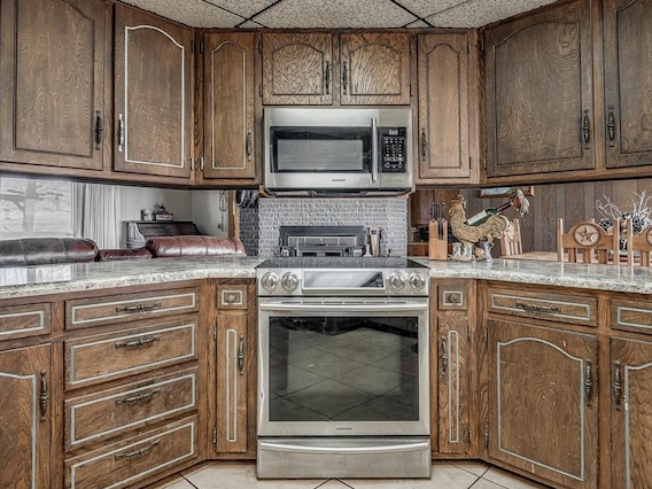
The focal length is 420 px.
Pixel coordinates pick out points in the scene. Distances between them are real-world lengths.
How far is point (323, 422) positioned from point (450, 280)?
0.83 m

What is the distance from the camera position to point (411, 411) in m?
1.81

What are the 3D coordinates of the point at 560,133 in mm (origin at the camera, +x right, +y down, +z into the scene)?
(1149, -543, 2008)

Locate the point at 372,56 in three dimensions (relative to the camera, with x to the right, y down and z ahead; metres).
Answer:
(0.26, -1.04, 2.28)

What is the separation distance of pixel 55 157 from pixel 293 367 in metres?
1.42

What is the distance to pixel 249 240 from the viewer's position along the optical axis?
12.8ft

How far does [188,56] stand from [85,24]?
51 centimetres

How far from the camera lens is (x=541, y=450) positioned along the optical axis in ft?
5.51

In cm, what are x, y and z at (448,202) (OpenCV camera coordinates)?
(179, -61, 606)

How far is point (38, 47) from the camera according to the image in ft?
6.03

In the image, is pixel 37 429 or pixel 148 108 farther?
pixel 148 108

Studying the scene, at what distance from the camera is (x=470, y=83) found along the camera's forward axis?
89.3 inches

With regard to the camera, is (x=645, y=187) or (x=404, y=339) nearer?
(x=404, y=339)

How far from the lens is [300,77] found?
2.29 meters

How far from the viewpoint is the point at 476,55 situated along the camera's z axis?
228 cm

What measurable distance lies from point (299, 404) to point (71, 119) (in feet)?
5.41

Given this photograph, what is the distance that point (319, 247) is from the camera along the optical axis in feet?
8.87

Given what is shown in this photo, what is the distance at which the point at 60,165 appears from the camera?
192 centimetres

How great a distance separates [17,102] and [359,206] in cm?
182

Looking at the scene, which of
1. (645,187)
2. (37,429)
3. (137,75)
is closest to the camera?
(37,429)

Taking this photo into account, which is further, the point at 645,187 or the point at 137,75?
the point at 645,187

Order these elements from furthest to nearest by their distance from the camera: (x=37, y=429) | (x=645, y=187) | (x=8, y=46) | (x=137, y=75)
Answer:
(x=645, y=187), (x=137, y=75), (x=8, y=46), (x=37, y=429)

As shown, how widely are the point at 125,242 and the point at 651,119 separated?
8242 millimetres
